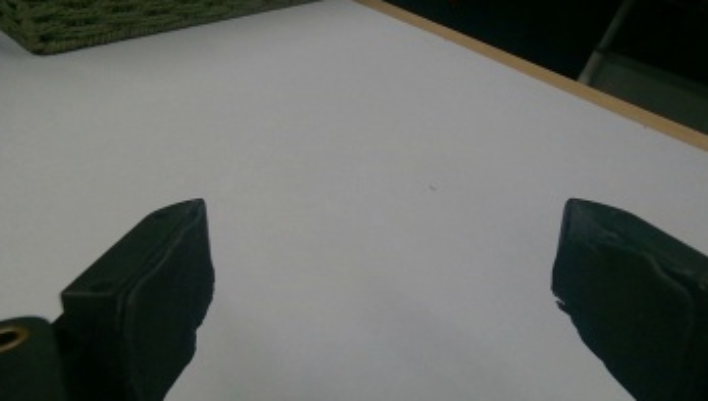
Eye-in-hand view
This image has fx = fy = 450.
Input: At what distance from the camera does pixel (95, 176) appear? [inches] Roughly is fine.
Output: 8
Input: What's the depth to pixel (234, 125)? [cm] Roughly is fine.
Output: 27
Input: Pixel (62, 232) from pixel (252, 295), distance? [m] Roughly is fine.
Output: 0.09
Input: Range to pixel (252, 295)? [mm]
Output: 182
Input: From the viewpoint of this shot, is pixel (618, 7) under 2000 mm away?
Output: Yes.
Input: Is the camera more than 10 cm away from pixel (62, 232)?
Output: Yes.
